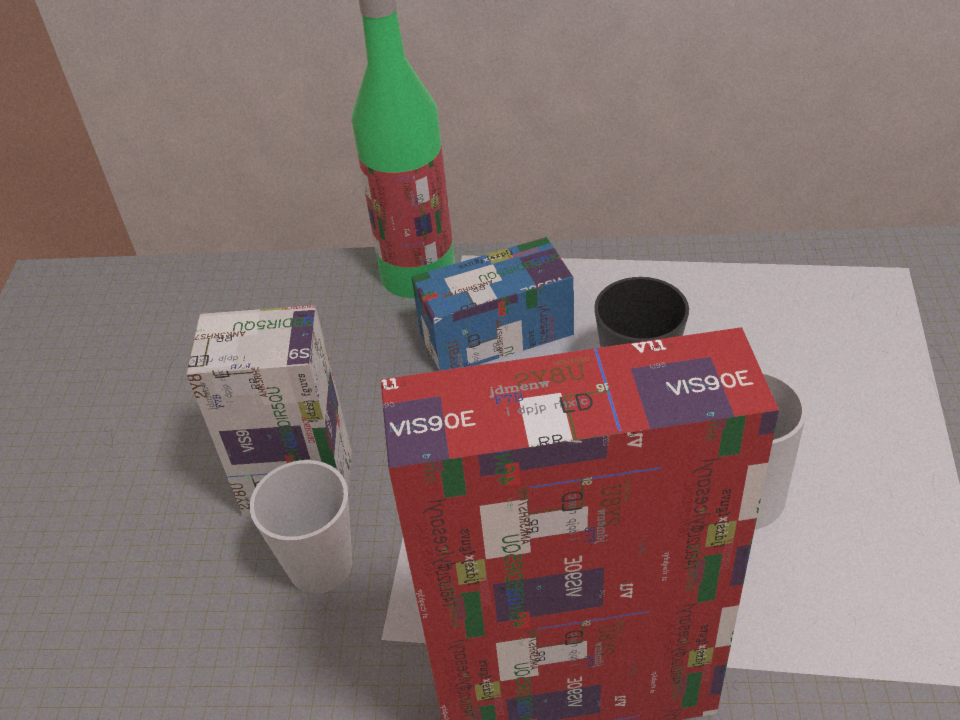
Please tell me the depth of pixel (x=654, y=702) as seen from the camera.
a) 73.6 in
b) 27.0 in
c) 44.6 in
b
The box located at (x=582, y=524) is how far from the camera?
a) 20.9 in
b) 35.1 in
a
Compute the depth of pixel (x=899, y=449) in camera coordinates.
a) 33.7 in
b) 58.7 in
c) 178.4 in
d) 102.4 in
a
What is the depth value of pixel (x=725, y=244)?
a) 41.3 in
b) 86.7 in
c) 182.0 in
a
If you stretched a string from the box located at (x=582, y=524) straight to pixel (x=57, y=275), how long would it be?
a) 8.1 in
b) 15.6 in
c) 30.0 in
c
